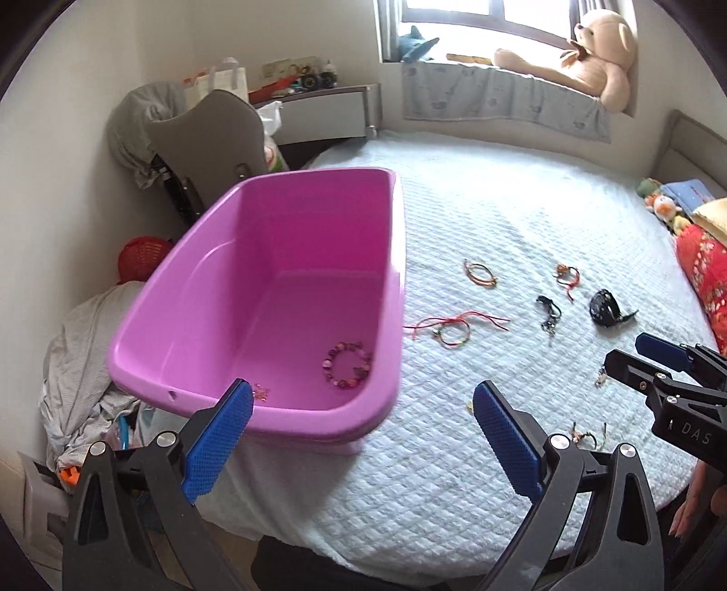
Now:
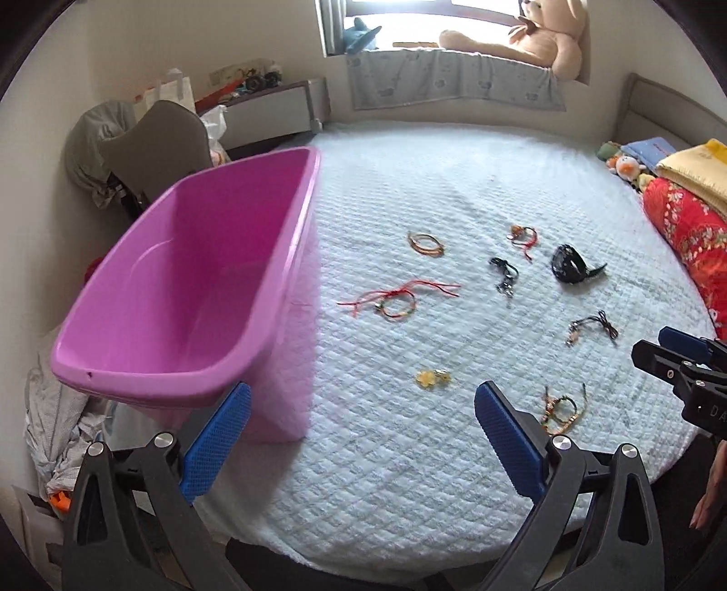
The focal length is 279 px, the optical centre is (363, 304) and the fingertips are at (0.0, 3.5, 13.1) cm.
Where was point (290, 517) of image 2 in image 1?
[339, 523]
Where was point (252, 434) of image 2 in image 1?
[310, 445]
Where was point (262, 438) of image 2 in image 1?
[320, 449]
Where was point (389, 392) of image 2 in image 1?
[442, 415]
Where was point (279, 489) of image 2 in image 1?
[331, 497]
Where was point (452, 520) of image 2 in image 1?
[483, 532]
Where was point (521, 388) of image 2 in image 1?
[553, 421]
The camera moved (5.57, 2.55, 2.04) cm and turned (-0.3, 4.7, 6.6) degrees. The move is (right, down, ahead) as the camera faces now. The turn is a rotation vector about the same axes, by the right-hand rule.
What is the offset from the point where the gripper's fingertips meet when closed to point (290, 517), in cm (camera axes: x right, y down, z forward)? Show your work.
Same point in image 1: (339, 523)
Lens distortion: too large to triangulate
Depth by eye ≈ 20.9 cm
Right of the camera ≈ -7.3 cm
Down from the camera ≈ 21.1 cm
From the fingertips = (right, down, depth) - fingertips = (-7.3, 21.1, 20.9) - (0.0, 3.5, 13.1) = (-7.3, 17.6, 7.8) cm
Would closing now pinch that exact spot? no
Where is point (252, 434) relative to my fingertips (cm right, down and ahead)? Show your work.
Same point in image 1: (310, 445)
Lens distortion: too large to triangulate
Depth by eye ≈ 23.2 cm
Right of the camera ≈ -10.7 cm
Down from the camera ≈ 12.6 cm
From the fingertips = (right, down, depth) - fingertips = (-10.7, 12.6, 23.2) - (0.0, 3.5, 13.1) = (-10.7, 9.1, 10.1) cm
Would closing now pinch that exact spot? no
